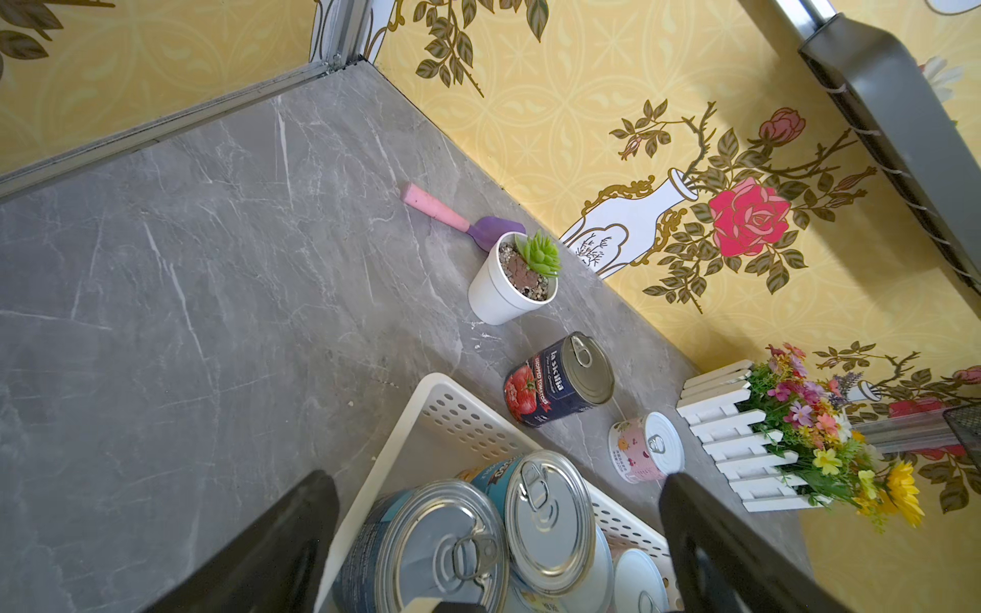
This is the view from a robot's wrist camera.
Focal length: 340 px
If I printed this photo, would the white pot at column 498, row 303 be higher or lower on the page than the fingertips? Higher.
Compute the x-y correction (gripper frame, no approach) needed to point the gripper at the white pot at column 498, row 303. Right by 0.7 cm / down by 9.9 cm.
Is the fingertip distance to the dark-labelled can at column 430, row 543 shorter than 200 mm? Yes.
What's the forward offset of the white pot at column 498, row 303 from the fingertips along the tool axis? 29.3 cm.
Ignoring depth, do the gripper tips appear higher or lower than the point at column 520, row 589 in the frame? Higher.
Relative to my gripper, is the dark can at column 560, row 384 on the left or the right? Right.
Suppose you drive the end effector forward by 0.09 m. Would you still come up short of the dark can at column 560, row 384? Yes.
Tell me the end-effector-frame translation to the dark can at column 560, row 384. Right by 6.8 cm / down by 13.9 cm / forward by 20.6 cm.
